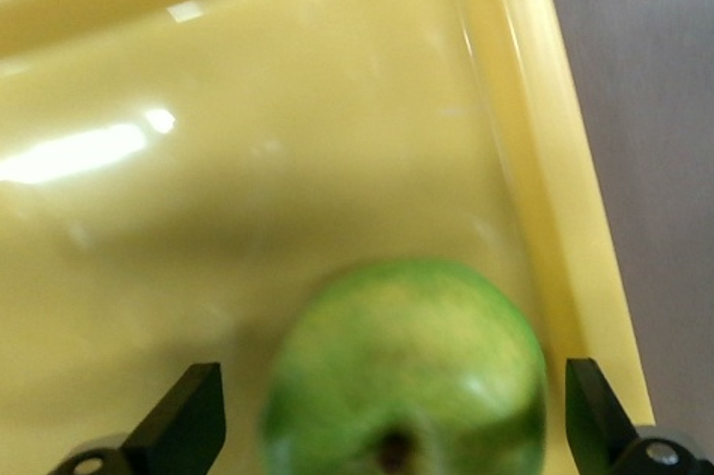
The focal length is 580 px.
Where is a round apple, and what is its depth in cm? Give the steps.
Pixel: (408, 405)
Endpoints: (269, 389), (546, 389)
Size in the image = 546 - 269 = 277 px
Physical size: about 6.9 cm
Depth = focal length * physical size / size in the image = 580 * 6.9 / 277 = 14.4 cm
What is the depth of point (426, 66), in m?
0.19
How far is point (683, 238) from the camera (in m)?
0.19
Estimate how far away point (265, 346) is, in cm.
20.6
